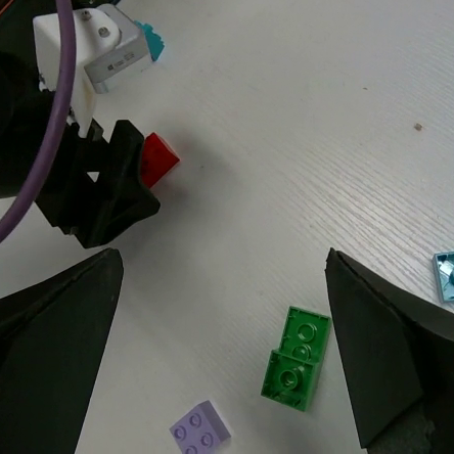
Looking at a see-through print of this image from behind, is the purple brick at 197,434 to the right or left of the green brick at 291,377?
right
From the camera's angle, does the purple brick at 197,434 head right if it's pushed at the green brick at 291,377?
yes
